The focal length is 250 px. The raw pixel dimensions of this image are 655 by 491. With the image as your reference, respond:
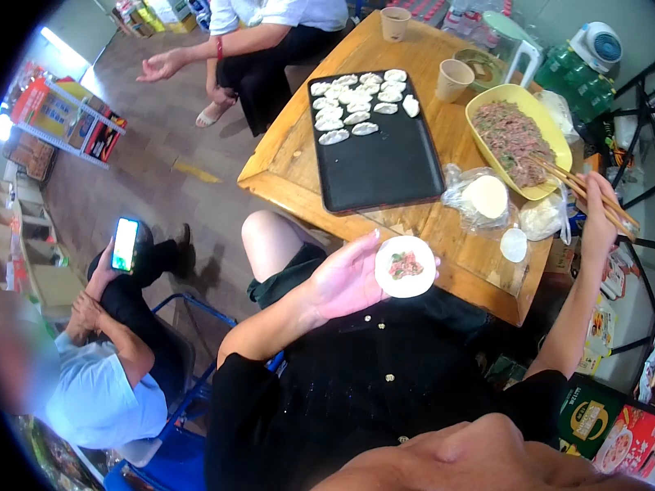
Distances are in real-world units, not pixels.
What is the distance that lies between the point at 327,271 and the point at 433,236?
248 millimetres

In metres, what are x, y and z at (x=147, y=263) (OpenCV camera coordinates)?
(-0.797, 0.071, 0.896)

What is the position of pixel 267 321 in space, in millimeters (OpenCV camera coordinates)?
(-86, 104, 333)

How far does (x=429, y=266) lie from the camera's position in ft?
0.948

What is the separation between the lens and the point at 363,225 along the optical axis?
1.455ft

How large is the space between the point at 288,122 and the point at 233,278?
83.9cm

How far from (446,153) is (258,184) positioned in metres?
0.380

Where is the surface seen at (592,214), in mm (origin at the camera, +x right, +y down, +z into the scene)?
(329, -43, 180)

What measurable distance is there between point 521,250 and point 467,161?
0.710 ft

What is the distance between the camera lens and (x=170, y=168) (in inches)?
49.16

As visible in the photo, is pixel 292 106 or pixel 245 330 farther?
pixel 292 106

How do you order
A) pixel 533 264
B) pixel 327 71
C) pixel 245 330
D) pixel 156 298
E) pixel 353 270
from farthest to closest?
pixel 156 298, pixel 327 71, pixel 533 264, pixel 245 330, pixel 353 270

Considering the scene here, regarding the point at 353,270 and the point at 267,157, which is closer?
the point at 353,270

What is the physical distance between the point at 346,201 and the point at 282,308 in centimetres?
22.6

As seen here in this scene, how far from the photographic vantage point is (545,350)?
287mm

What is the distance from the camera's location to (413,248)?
0.979 ft

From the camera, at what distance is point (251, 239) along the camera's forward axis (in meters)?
0.560

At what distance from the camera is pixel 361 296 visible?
0.305 meters

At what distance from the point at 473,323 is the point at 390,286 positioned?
13.59 inches

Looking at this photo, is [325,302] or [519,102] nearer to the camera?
[325,302]

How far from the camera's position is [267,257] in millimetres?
552

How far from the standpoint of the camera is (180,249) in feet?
3.646

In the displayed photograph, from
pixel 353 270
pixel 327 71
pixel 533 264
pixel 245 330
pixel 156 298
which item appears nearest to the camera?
pixel 353 270
